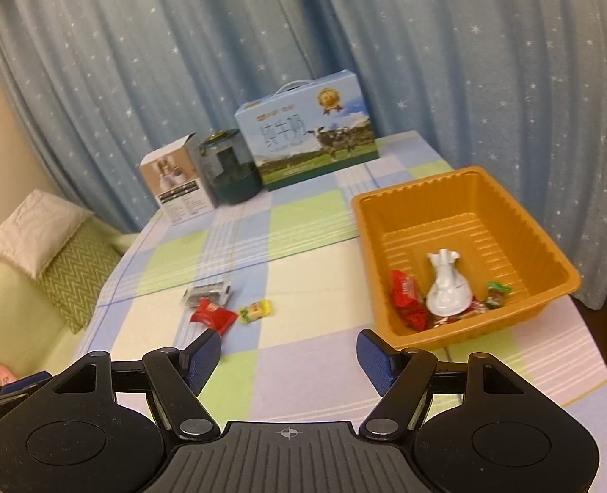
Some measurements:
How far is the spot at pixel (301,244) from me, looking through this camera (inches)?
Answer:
20.7 in
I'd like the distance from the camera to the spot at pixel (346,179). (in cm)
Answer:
66.0 cm
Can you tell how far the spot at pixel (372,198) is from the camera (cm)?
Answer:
45.6 cm
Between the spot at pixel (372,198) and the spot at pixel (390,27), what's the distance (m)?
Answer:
0.543 m
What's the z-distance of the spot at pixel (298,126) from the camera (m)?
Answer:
0.652 m
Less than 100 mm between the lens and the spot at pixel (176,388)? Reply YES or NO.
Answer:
YES
